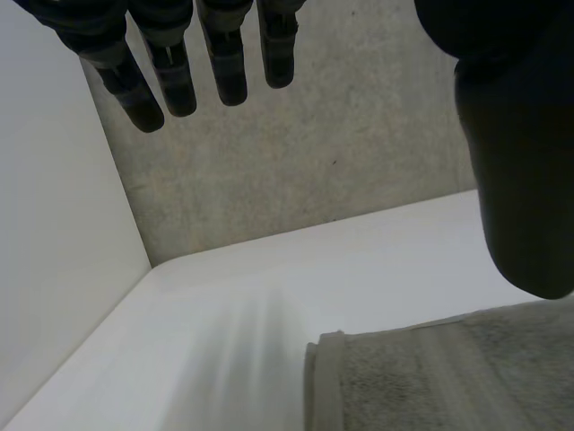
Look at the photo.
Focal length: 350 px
dist the spot at pixel [22, 233] to the point at [55, 225]? I need it in cm.
About 4.7 centimeters.
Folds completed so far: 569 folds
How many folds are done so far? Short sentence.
569 folds are done so far.
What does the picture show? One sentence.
A dark robot hand reaches over a smooth white surface with a folded grey cloth at the lower right and a mottled grey backdrop.
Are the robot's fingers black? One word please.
Yes
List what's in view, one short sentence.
Black robot fingers, a grey cloth, a white surface, a white panel at the left and a mottled grey surface behind.
